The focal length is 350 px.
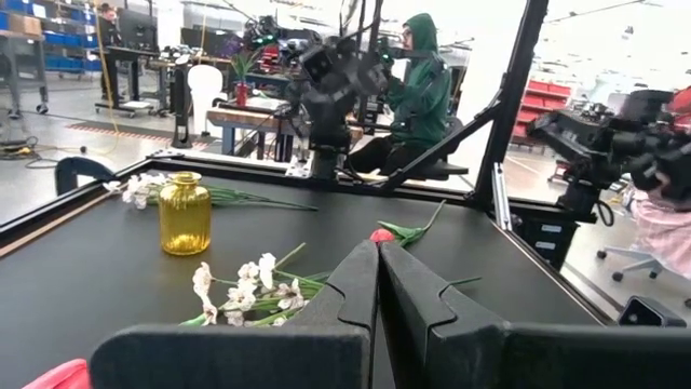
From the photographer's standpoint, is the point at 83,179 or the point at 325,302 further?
the point at 83,179

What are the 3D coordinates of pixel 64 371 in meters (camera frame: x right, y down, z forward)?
(-0.198, 0.121, 0.241)

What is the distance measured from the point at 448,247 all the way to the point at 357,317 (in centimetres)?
54.9

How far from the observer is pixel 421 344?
0.204 ft

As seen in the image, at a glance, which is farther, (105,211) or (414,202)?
(414,202)

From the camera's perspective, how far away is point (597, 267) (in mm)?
2558

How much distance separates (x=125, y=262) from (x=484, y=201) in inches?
27.32

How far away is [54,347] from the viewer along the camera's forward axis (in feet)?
0.951

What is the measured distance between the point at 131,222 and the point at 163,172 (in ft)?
0.806

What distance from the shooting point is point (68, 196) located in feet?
1.733

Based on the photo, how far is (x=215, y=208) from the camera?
1.958ft

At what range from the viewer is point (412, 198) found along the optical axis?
809mm

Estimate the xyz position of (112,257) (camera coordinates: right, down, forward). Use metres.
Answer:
(-0.285, 0.073, 0.419)

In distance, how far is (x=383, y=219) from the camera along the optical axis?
25.87 inches

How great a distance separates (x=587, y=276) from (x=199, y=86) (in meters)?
3.919

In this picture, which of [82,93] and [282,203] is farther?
[82,93]

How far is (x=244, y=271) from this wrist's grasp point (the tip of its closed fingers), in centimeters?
29.4

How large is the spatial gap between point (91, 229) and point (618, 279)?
3024mm

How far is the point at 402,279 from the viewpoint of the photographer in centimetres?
7.7

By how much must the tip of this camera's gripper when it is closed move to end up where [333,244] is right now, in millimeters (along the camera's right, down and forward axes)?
(-33, 53, 424)

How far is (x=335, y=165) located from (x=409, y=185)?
192 millimetres

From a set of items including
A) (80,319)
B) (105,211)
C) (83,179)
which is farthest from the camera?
(83,179)

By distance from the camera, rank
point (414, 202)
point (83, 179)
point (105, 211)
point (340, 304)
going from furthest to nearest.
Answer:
1. point (414, 202)
2. point (83, 179)
3. point (105, 211)
4. point (340, 304)

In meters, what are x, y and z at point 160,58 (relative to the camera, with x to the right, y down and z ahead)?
(-2.381, -1.759, 4.400)

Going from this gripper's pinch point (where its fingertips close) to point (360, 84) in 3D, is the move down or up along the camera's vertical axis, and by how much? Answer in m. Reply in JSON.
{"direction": "up", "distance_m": 0.200}

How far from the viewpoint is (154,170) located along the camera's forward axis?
727 millimetres

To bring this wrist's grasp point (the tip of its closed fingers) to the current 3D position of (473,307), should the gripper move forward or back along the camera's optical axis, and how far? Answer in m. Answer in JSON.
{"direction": "back", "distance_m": 0.045}
